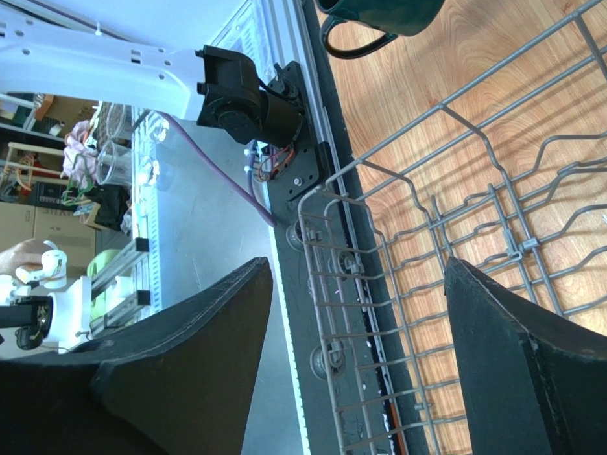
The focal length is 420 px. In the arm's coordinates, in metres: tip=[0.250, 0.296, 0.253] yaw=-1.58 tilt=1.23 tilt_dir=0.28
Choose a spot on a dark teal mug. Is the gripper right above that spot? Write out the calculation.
Dark teal mug: pixel (396, 10)
Where the gripper would land: (548, 298)
Offset right in the picture ≈ -0.057 m
Offset up in the picture ≈ 0.220 m
Picture right, in the arm's axes = (cos(yaw), sin(yaw)) = (cos(-1.58), sin(-1.58)) = (-0.009, -1.000)
Picture up, in the arm's axes = (-sin(yaw), cos(yaw)) = (1.000, -0.009)
Move = offset right * picture right + offset up * picture up = -0.057 * (-0.009, -1.000) + 0.220 * (1.000, -0.009) = (0.221, 0.055) m
New position = tip + move = (0.250, 0.296) + (0.221, 0.055) = (0.471, 0.351) m
Length of the move = sqrt(0.221^2 + 0.055^2) = 0.228 m
Lined up (within 0.02 m)? 0.228 >= 0.02, so no
